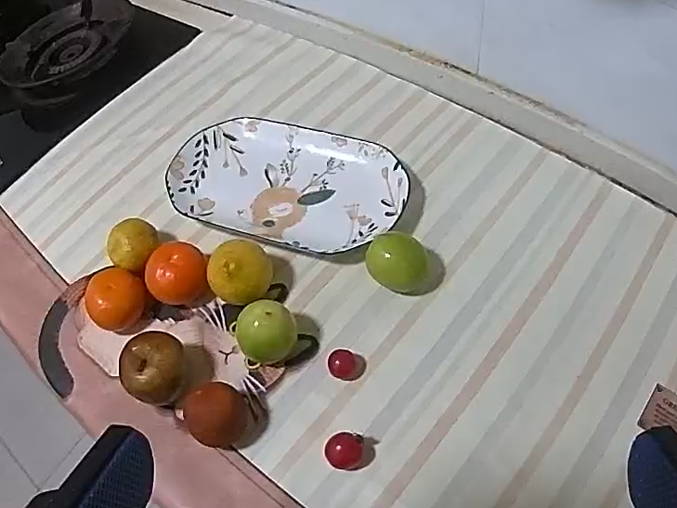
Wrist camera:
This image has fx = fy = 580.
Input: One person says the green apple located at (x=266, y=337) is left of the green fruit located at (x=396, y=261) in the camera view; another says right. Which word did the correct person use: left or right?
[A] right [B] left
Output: B
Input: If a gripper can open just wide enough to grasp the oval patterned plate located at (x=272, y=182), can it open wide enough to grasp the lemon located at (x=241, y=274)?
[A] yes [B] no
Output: A
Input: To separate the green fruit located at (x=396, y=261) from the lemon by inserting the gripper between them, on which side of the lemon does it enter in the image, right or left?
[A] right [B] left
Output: A
